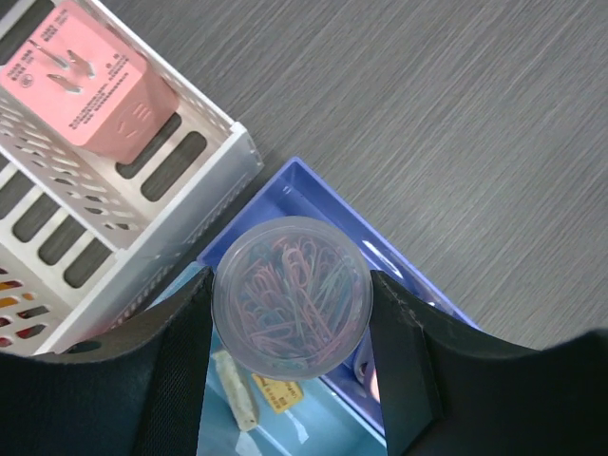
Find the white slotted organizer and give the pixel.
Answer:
(143, 218)

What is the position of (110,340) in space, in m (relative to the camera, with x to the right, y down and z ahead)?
(-0.042, 0.024, 0.080)

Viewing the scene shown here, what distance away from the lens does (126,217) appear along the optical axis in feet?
0.733

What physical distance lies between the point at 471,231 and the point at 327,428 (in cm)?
17.2

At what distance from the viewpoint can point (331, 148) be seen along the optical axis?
0.265 m

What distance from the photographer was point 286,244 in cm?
13.6

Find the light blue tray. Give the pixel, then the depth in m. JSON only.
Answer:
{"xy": [286, 432], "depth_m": 0.257}

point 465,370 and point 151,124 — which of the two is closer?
point 465,370

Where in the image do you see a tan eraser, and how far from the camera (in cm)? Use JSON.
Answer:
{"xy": [238, 400], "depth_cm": 23.5}

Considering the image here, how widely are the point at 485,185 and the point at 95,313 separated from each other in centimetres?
26.0

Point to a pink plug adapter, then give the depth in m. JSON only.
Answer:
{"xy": [90, 80], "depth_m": 0.197}

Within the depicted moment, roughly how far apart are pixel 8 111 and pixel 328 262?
22.2 centimetres

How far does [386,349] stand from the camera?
11.7cm

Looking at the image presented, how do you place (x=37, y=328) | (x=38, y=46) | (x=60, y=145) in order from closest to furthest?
(x=38, y=46) < (x=37, y=328) < (x=60, y=145)

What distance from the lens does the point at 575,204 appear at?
0.879ft

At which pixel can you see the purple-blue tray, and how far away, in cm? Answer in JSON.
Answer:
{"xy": [328, 199], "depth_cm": 20.5}

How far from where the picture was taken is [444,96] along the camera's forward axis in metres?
0.267

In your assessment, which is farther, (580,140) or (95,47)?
(580,140)

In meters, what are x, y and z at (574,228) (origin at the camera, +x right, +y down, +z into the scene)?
(0.195, -0.001, 0.267)

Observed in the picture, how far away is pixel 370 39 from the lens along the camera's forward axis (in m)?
0.267

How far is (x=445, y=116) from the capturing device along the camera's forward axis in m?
0.267

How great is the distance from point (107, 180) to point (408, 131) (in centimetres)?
21.2
